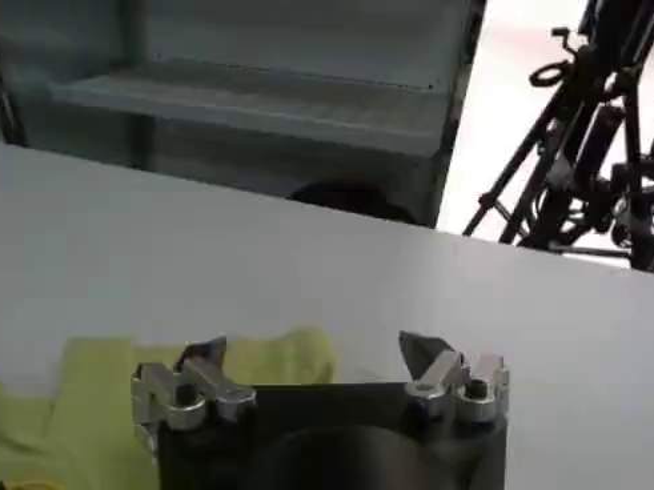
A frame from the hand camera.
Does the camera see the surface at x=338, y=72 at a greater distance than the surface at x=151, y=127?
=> Nope.
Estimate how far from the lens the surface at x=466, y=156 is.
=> Depth: 1.211 m.
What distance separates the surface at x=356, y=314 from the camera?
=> Looks like 0.279 m.
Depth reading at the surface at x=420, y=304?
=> Estimated at 0.294 m.
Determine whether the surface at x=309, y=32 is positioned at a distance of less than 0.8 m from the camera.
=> Nope.
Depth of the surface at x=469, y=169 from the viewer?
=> I'd say 1.207 m.
